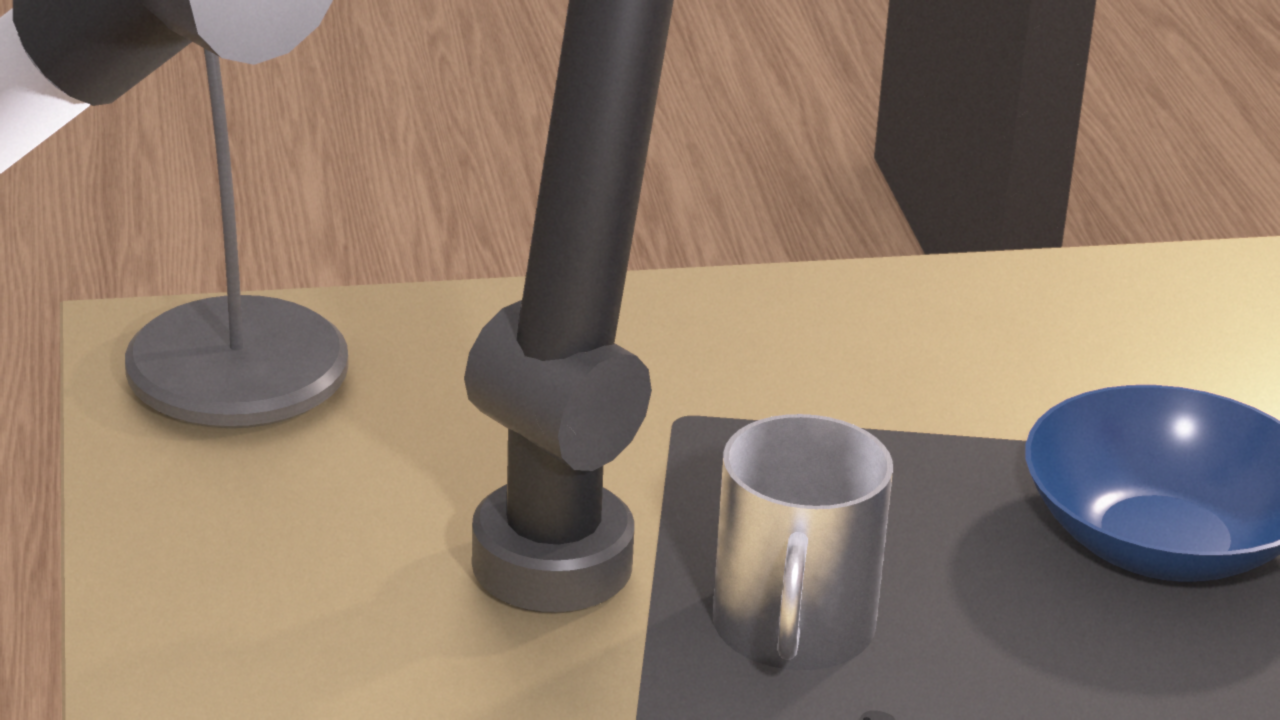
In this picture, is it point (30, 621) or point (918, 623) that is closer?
point (918, 623)

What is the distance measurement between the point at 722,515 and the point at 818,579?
0.06 metres

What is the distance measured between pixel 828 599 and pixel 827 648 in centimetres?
3.2

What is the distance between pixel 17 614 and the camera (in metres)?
2.63

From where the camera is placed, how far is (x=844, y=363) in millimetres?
1727

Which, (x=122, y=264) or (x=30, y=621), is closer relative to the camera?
(x=30, y=621)

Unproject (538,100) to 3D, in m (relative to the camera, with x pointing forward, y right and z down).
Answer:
(3.592, -0.131, -0.334)

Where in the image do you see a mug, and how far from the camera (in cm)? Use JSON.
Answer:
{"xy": [801, 555], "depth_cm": 140.2}

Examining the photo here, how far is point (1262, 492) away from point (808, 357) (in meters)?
0.30

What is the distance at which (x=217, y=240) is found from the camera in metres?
3.25

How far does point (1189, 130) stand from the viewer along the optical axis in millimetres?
3596

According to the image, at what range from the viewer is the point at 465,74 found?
11.966 ft

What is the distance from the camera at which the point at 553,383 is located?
1.43 m

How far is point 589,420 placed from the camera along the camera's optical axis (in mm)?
1440

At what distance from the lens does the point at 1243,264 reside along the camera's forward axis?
1854 millimetres

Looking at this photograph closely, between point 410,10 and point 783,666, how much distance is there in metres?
2.46

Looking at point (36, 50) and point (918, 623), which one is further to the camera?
point (918, 623)

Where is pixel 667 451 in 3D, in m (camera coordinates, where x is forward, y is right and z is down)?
(1.635, 0.016, 0.054)
